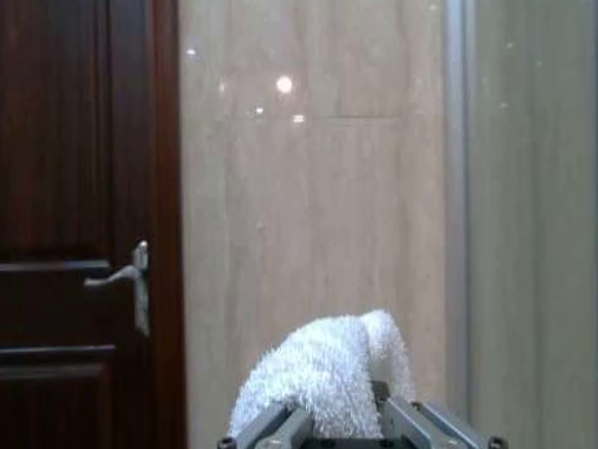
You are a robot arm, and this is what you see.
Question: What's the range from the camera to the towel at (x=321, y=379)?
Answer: 6.6in

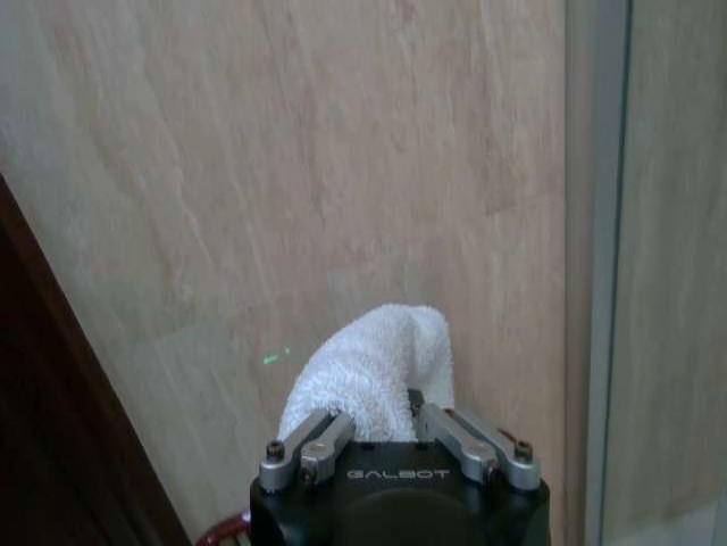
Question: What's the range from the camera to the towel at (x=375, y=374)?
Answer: 6.7in

